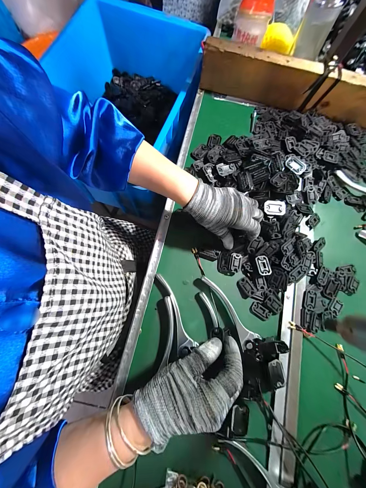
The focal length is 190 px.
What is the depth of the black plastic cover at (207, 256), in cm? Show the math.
Edges: (197, 251), (218, 257)
Physical span ≈ 4.3 cm
Span in pixels = √((218 − 197)² + (257 − 251)²) = 22 px
Distance from the camera = focal length × physical span / span in pixels = 190 × 4.3 / 22 = 37.1 cm
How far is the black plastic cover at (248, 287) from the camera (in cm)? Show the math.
Edges: (241, 277), (251, 297)
Physical span ≈ 4.3 cm
Span in pixels = √((251 − 241)² + (297 − 277)²) = 22 px
Distance from the camera = focal length × physical span / span in pixels = 190 × 4.3 / 22 = 37.1 cm
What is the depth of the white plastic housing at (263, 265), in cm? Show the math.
Edges: (260, 255), (266, 276)
Physical span ≈ 4.0 cm
Span in pixels = √((266 − 260)² + (276 − 255)²) = 22 px
Distance from the camera = focal length × physical span / span in pixels = 190 × 4.0 / 22 = 34.5 cm
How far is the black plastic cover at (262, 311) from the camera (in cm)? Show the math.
Edges: (251, 304), (268, 319)
Physical span ≈ 4.3 cm
Span in pixels = √((268 − 251)² + (319 − 304)²) = 23 px
Distance from the camera = focal length × physical span / span in pixels = 190 × 4.3 / 23 = 35.5 cm
